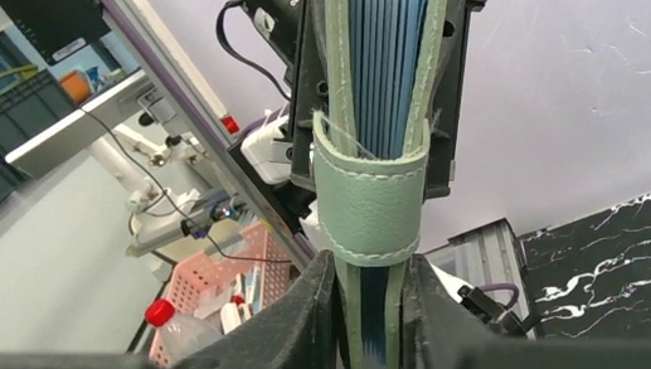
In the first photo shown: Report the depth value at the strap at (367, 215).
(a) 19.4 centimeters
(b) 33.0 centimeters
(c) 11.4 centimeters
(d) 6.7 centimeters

(c) 11.4 centimeters

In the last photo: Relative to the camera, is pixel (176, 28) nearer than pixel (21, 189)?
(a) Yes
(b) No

(a) Yes

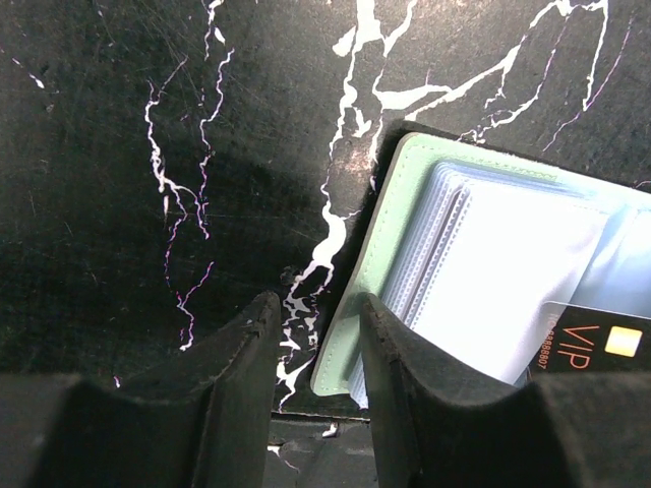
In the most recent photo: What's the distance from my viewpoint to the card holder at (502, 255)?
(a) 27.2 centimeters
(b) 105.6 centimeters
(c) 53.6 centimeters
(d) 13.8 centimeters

(d) 13.8 centimeters

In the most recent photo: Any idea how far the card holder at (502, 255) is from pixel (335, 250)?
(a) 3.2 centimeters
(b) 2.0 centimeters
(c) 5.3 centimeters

(c) 5.3 centimeters

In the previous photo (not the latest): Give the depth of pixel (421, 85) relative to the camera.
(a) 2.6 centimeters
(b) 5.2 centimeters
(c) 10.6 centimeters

(c) 10.6 centimeters

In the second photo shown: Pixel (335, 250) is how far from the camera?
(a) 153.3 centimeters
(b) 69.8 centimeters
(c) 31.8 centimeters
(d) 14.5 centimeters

(d) 14.5 centimeters

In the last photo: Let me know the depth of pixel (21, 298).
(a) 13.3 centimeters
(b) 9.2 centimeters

(a) 13.3 centimeters

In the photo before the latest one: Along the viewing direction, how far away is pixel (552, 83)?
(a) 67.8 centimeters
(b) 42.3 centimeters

(a) 67.8 centimeters

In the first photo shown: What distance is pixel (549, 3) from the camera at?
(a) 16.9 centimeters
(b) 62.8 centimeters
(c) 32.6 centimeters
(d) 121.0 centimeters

(b) 62.8 centimeters

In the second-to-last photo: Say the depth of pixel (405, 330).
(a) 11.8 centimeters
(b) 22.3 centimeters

(a) 11.8 centimeters

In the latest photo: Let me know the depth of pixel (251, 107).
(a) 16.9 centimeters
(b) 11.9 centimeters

(b) 11.9 centimeters

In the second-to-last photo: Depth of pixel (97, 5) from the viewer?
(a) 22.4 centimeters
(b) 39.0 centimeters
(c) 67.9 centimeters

(c) 67.9 centimeters

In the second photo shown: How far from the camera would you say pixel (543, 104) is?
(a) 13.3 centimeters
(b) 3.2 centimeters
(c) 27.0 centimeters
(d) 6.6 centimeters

(a) 13.3 centimeters

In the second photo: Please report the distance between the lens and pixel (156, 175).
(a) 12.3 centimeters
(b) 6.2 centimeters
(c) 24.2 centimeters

(a) 12.3 centimeters

